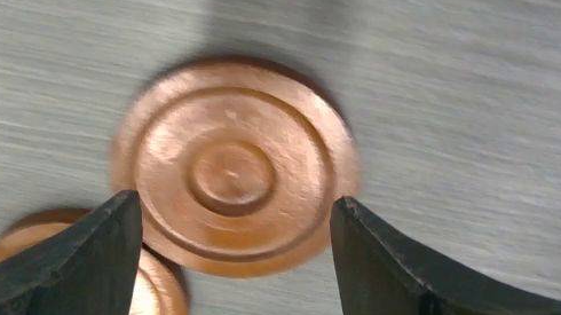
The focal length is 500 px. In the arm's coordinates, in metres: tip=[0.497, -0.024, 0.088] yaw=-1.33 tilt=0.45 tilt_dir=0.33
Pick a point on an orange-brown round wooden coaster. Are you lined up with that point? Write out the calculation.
Orange-brown round wooden coaster: pixel (235, 157)
Where the gripper would land: (244, 120)
Error right in the picture ~ -0.004 m
Error up in the picture ~ -0.019 m
Picture right, in the arm's axes = (cos(yaw), sin(yaw)) = (cos(-1.33), sin(-1.33)) = (0.238, -0.971)
Picture up, in the arm's axes = (-sin(yaw), cos(yaw)) = (0.971, 0.238)
Move = error right * picture right + error up * picture up = -0.004 * (0.238, -0.971) + (-0.019) * (0.971, 0.238) = (-0.019, -0.001) m
New position = tip + move = (0.497, -0.024) + (-0.019, -0.001) = (0.478, -0.025) m
Distance to move = sqrt((-0.019)**2 + (-0.001)**2) = 0.019 m
Lined up (within 0.02 m)? 0.019 < 0.02, so yes
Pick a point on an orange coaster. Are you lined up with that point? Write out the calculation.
Orange coaster: pixel (158, 307)
Where the gripper would land: (244, 120)
Error right in the picture ~ -0.045 m
Error up in the picture ~ -0.107 m
Picture right, in the arm's axes = (cos(yaw), sin(yaw)) = (cos(-1.33), sin(-1.33)) = (0.238, -0.971)
Picture up, in the arm's axes = (-sin(yaw), cos(yaw)) = (0.971, 0.238)
Move = error right * picture right + error up * picture up = -0.045 * (0.238, -0.971) + (-0.107) * (0.971, 0.238) = (-0.115, 0.018) m
New position = tip + move = (0.497, -0.024) + (-0.115, 0.018) = (0.382, -0.006) m
Distance to move = sqrt((-0.115)**2 + 0.018**2) = 0.116 m
Lined up (within 0.02 m)? 0.116 >= 0.02, so no
